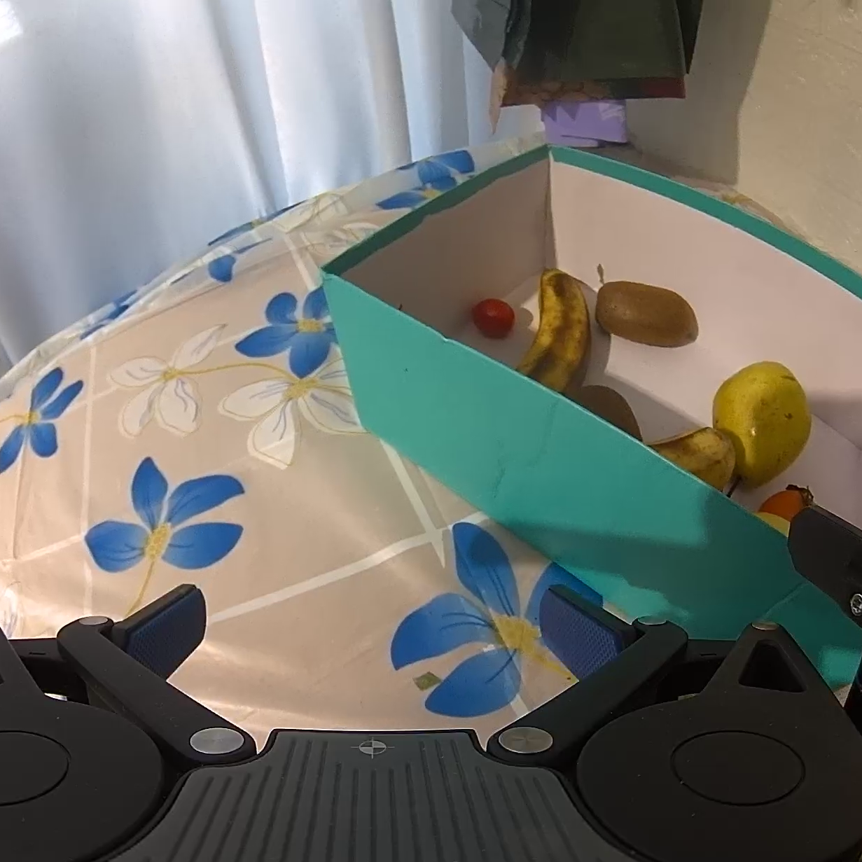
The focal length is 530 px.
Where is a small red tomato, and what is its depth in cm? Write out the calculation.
Location: (495, 317)
Opposite edges: (472, 318), (515, 318)
Size in the image = 515 − 472 = 43 px
Actual size ≈ 2.8 cm
Distance = focal length × actual size ÷ size in the image = 530 × 2.8 ÷ 43 = 34.5 cm
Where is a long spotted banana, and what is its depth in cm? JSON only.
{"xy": [561, 342], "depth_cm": 28.3}
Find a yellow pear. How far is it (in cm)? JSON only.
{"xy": [760, 409], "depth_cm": 21.3}
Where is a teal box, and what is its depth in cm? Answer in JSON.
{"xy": [577, 488], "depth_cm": 18.8}
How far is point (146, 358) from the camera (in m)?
0.40
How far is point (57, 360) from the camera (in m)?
0.42
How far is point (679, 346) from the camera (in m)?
0.31
